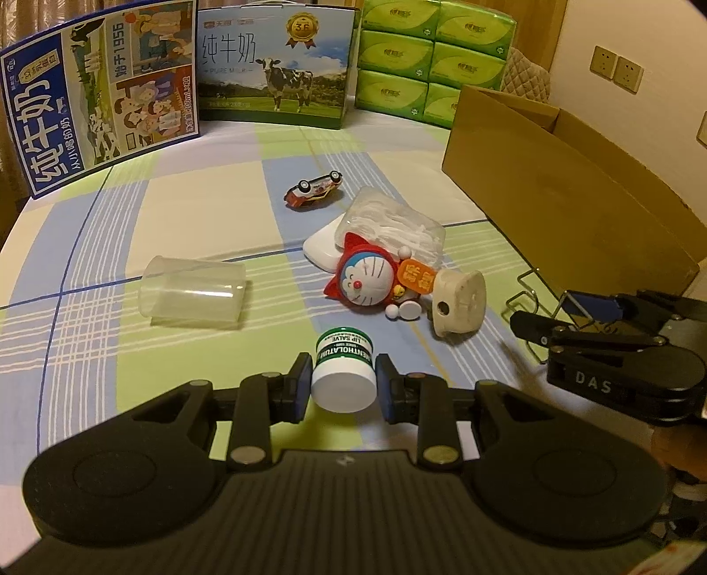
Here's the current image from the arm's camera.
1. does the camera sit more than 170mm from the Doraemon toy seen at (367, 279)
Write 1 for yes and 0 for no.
1
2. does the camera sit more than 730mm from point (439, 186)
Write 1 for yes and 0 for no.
0
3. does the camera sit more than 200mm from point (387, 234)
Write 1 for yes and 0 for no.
1
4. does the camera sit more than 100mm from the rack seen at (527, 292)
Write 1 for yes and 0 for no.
1
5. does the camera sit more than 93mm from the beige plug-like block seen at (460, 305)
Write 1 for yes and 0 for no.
1
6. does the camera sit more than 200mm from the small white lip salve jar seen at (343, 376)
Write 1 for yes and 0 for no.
0
